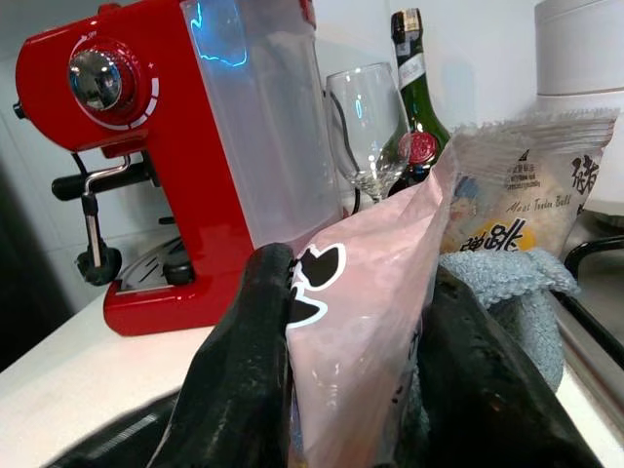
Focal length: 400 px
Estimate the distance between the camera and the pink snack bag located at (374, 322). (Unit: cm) about 6.4 centimetres
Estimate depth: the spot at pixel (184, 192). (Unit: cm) about 33.8 centimetres
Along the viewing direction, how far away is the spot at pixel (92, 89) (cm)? about 30.0 centimetres
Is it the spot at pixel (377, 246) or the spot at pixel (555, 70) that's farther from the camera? the spot at pixel (555, 70)
